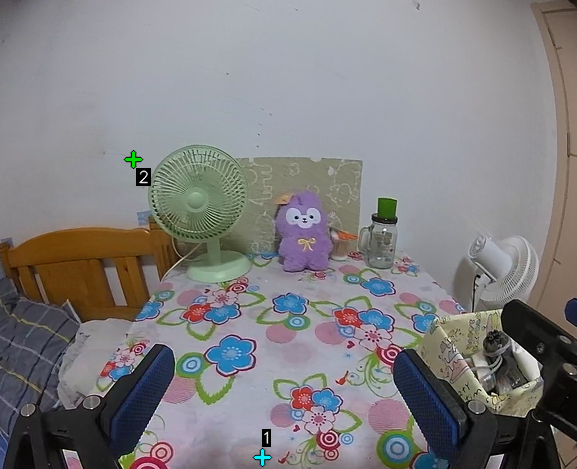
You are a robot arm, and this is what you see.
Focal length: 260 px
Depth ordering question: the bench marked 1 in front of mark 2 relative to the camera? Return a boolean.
true
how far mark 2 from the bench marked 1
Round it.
80 cm
